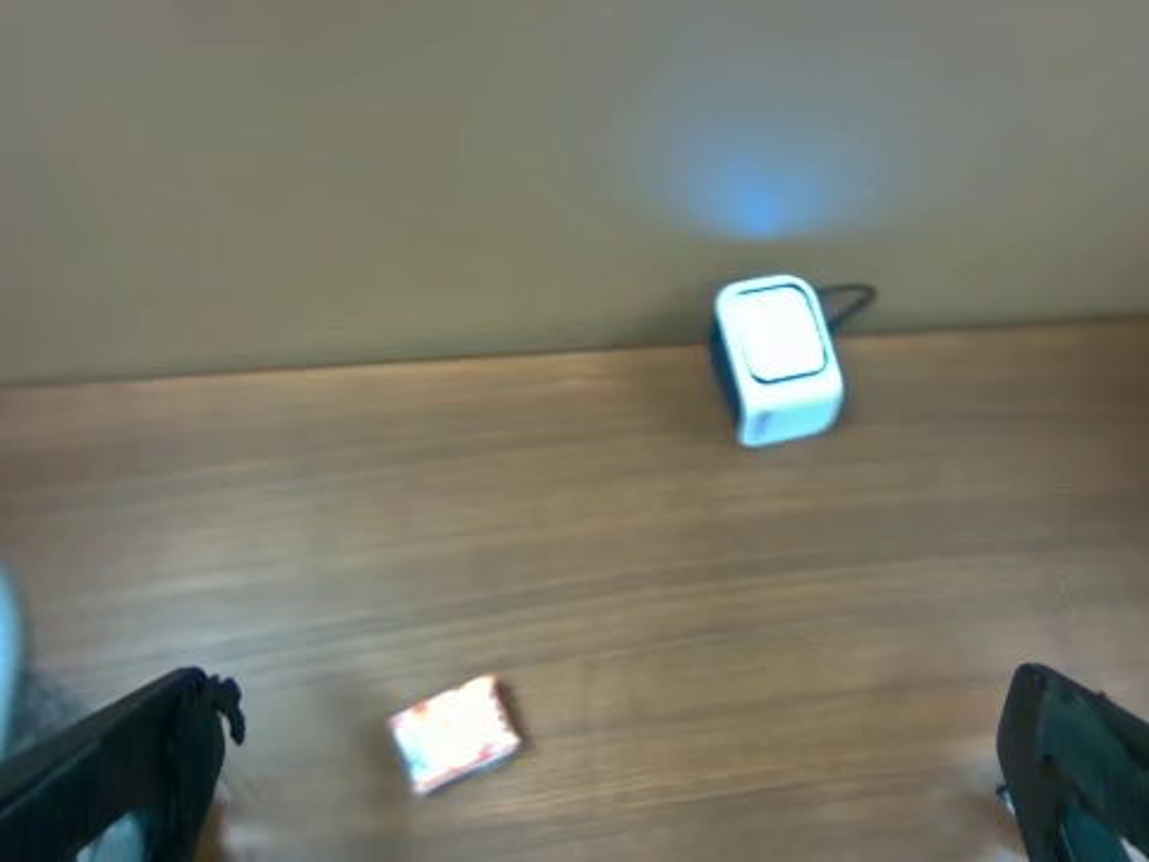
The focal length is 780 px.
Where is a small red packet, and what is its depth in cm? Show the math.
Position in the image: (456, 738)
Edge pixels: (404, 756), (503, 713)
Size in pixels = √((503 − 404)² + (756 − 713)²) = 108 px
True size ≈ 6.8 cm
Distance from the camera = focal length × true size ÷ size in pixels = 780 × 6.8 ÷ 108 = 49.1 cm
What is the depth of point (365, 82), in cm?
47.8
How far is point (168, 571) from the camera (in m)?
0.585
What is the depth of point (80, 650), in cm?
55.1
